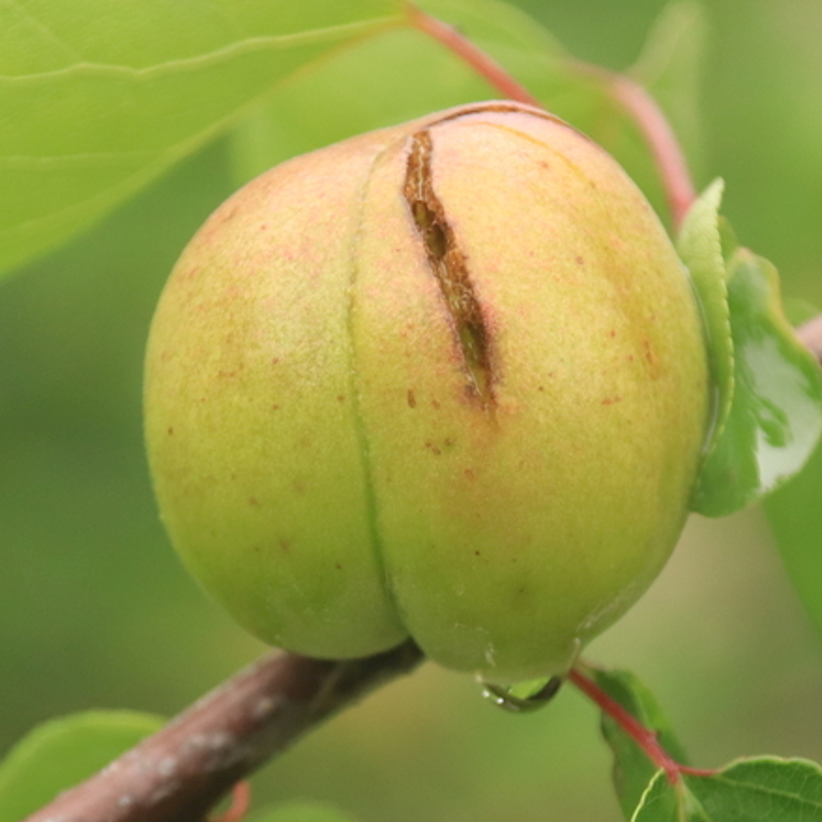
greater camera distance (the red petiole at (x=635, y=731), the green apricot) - the red petiole
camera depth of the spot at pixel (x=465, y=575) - 0.14 meters
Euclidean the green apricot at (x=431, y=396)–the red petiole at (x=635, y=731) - 0.04 meters
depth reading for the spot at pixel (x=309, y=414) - 0.14 meters
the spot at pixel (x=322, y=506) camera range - 0.14 meters
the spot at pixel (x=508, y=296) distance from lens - 0.14 meters
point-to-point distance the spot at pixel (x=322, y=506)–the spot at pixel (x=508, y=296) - 0.02 meters
